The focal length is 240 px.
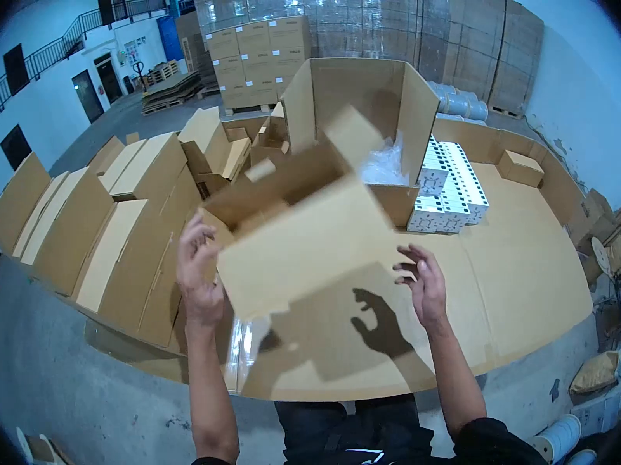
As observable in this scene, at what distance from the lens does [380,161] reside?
695mm

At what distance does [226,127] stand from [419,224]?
68.8cm

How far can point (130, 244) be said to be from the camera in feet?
0.967

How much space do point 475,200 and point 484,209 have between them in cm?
4.2

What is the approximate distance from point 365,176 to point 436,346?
47.8cm

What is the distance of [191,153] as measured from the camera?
543mm

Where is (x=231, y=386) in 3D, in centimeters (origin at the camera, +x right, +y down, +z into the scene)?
(-16.6, 32.5, 40.4)

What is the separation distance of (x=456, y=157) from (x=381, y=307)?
569mm

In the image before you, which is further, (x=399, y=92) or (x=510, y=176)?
(x=510, y=176)

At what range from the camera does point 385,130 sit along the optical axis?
68.7 cm

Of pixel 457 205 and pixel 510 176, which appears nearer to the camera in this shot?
pixel 457 205

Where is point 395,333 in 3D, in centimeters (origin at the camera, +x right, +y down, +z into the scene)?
(18.6, 22.0, 46.3)

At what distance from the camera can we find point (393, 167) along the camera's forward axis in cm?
65.5

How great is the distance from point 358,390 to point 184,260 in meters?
0.386

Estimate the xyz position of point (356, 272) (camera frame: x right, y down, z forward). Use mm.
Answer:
(110, 96, 553)

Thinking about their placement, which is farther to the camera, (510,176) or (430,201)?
(510,176)

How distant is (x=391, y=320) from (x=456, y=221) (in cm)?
33.1

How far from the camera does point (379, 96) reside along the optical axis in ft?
1.994

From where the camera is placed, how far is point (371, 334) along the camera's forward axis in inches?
18.23

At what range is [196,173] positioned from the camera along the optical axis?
596 millimetres

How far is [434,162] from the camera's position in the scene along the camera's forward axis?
529 mm
